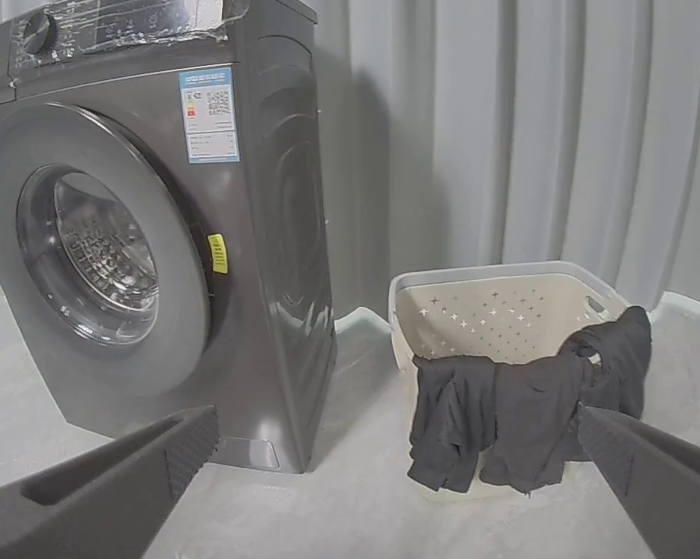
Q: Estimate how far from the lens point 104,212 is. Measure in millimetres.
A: Roughly 589 millimetres from the viewpoint.
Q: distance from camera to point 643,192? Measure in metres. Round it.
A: 0.91 metres.
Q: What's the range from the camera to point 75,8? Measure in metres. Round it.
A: That's 0.37 metres.
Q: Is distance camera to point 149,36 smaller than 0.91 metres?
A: Yes.
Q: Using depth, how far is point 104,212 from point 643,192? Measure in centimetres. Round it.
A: 130 centimetres or so.
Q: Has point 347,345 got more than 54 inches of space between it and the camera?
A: No.
